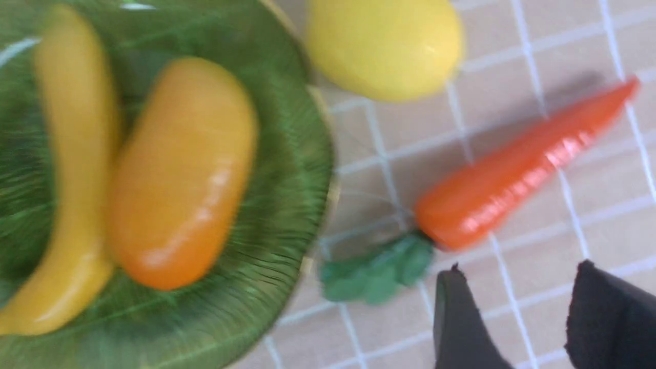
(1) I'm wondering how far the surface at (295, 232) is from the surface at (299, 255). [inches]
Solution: 0.6in
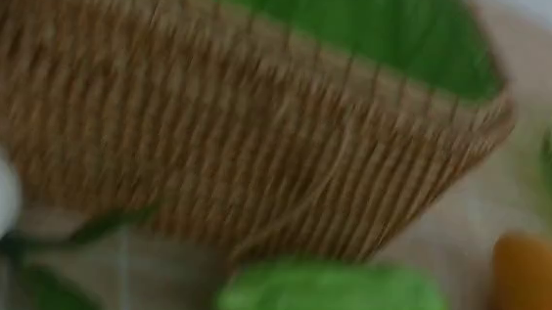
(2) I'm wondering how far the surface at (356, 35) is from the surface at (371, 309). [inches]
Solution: 6.1in
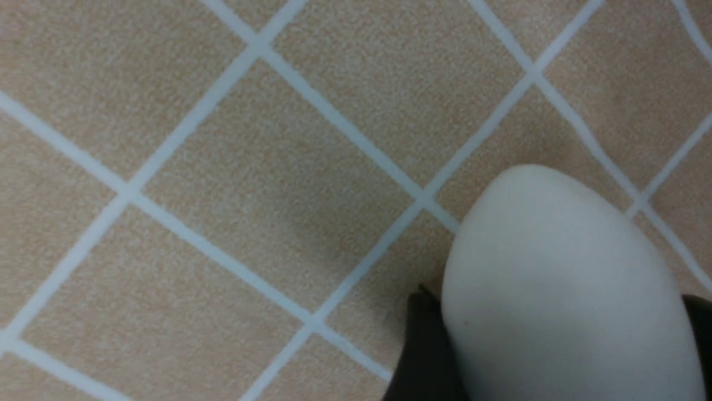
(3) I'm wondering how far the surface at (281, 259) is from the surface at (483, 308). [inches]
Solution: 2.0in
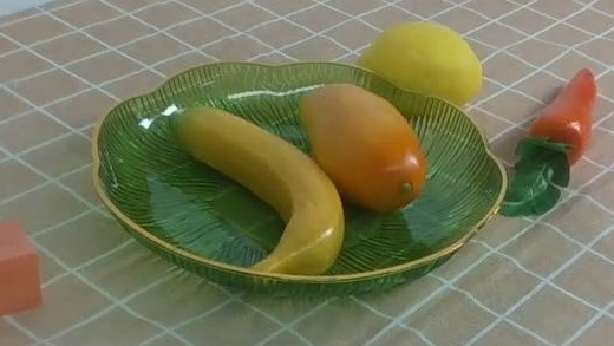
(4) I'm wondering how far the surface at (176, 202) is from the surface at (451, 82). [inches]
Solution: 8.2in
